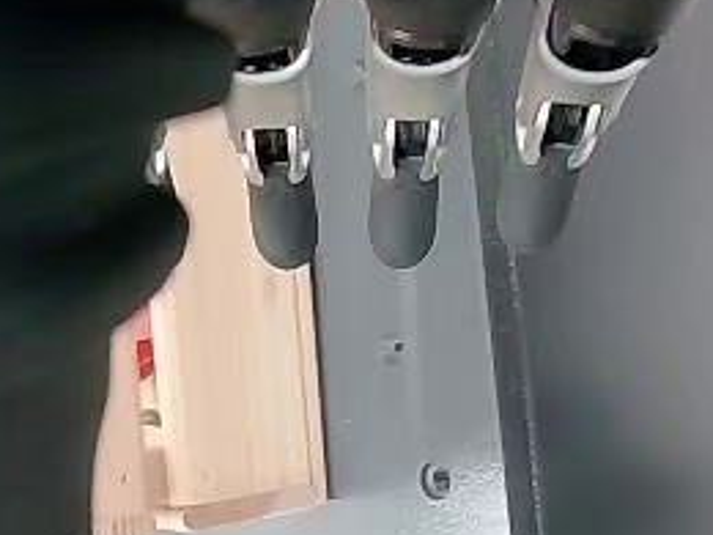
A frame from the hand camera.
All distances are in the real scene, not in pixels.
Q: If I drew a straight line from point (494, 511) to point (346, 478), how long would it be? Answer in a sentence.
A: Point (494, 511) and point (346, 478) are 63 mm apart.
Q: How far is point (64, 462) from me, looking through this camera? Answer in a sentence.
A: In camera coordinates, point (64, 462) has a depth of 62 mm.
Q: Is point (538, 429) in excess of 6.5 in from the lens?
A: yes
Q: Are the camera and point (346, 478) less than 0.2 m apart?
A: no
